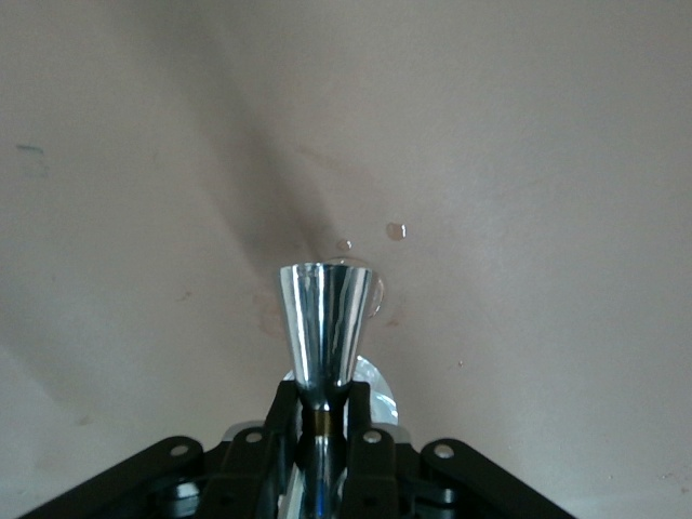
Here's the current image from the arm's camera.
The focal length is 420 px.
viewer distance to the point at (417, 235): 33.9 centimetres
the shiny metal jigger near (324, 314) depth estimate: 13.7 centimetres
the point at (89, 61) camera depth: 28.6 centimetres
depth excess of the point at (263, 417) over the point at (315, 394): 31.4 centimetres
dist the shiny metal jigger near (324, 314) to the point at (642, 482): 54.4 centimetres
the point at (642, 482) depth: 48.2 centimetres
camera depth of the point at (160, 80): 29.0 centimetres
